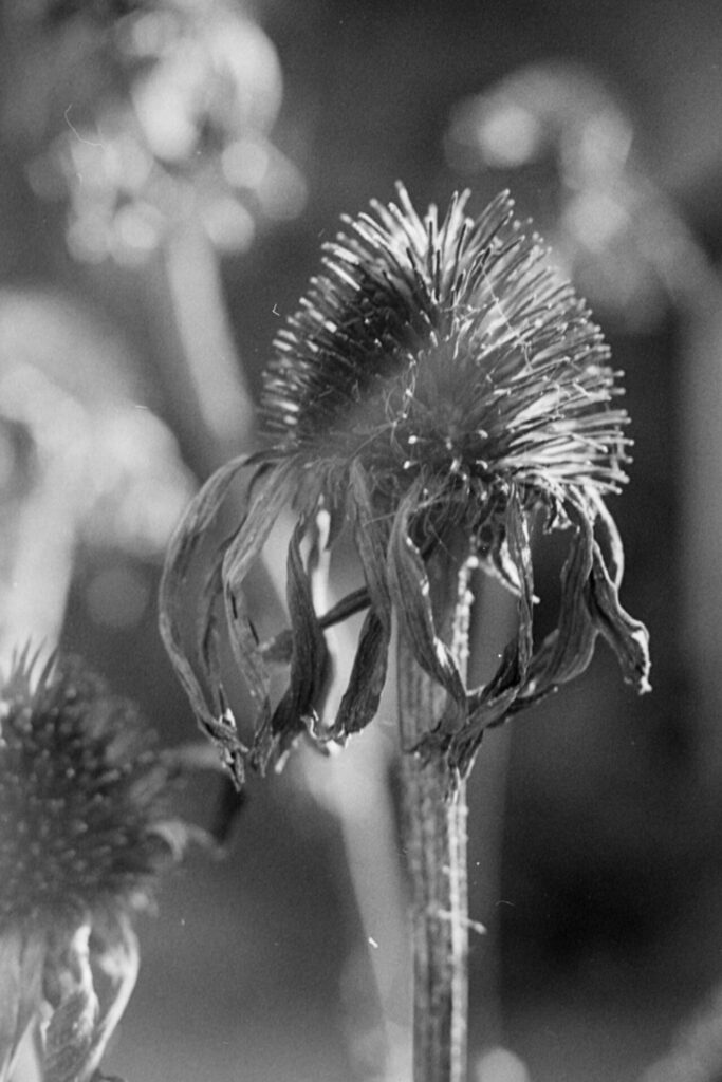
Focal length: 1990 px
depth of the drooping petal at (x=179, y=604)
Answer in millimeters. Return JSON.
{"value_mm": 192}
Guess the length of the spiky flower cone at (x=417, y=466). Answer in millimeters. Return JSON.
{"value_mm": 60}
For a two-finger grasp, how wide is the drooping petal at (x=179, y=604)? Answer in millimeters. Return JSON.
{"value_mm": 5}
